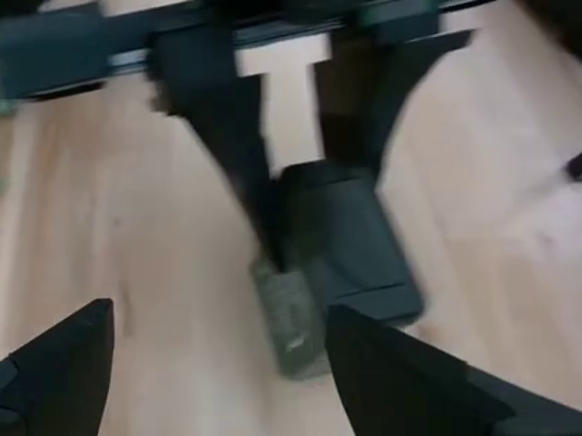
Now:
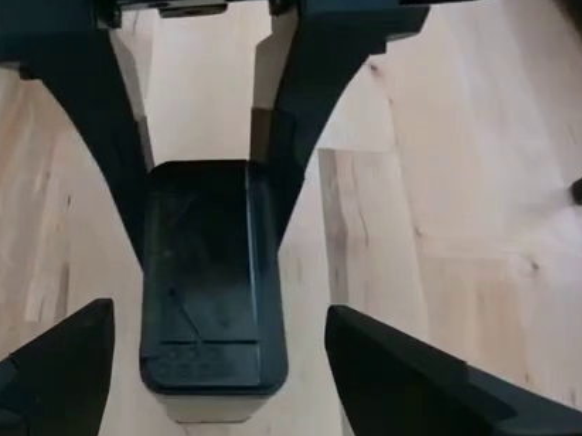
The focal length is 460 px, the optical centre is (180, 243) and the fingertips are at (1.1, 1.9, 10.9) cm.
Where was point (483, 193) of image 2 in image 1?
[489, 179]
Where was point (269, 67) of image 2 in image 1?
[341, 81]
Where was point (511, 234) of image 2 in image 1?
[521, 213]
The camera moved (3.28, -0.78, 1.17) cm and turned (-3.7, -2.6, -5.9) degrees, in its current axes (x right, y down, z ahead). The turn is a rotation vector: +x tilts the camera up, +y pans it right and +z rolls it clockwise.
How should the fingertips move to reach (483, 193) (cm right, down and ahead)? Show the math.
Match in image 1: (489, 179)
Lens distortion: small
Corrected for the turn = (489, 179) rotated by (3.7, 2.6, 5.9) degrees = (530, 181)
Shift in x = 530 - 483 = 47 px
Pixels from centre = 530 - 180 = 350 px
Depth = (focal length · move right - pixels from centre · move ahead) / shift = (460 · 3.28 - 350 · 1.17) / 47 = (1508.8 - 409.5) / 47 = 1099.3 / 47 = 23.4 cm
Right of the camera ≈ 15.6 cm
Down from the camera ≈ -2.6 cm
Offset = (right, down, depth) - fingertips = (15.6, -2.6, 23.4) - (1.1, 1.9, 10.9) = (14.5, -4.5, 12.5) cm
Would the fingertips close on that exact spot? no
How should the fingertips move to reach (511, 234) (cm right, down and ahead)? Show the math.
Match in image 1: (521, 213)
Lens distortion: small
Corrected for the turn = (521, 213) rotated by (3.7, 2.6, 5.9) degrees = (559, 219)
Shift in x = 559 - 511 = 48 px
Pixels from centre = 559 - 180 = 379 px
Depth = (focal length · move right - pixels from centre · move ahead) / shift = (460 · 3.28 - 379 · 1.17) / 48 = (1508.8 - 443.43) / 48 = 1065.37 / 48 = 22.2 cm
Right of the camera ≈ 16.1 cm
Down from the camera ≈ -0.5 cm
Offset = (right, down, depth) - fingertips = (16.1, -0.5, 22.2) - (1.1, 1.9, 10.9) = (15.0, -2.4, 11.3) cm
Would the fingertips close on that exact spot? no
